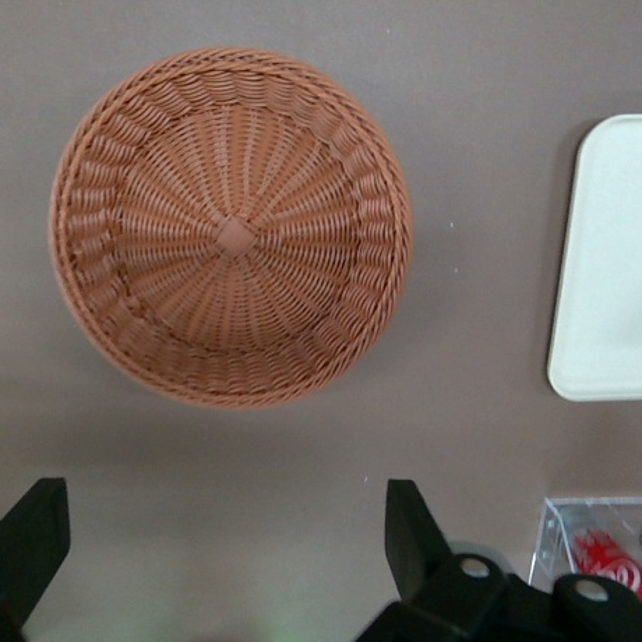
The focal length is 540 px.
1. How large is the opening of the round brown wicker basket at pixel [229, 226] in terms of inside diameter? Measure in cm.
27.3 cm.
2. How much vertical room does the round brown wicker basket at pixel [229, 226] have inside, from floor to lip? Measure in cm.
4.4 cm.
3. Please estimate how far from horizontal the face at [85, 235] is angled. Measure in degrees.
58°.
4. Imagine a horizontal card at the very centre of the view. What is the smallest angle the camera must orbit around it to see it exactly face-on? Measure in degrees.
19°.
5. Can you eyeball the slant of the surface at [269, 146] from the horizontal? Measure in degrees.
2°.
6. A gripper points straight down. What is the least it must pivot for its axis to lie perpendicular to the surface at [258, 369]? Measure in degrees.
60°.
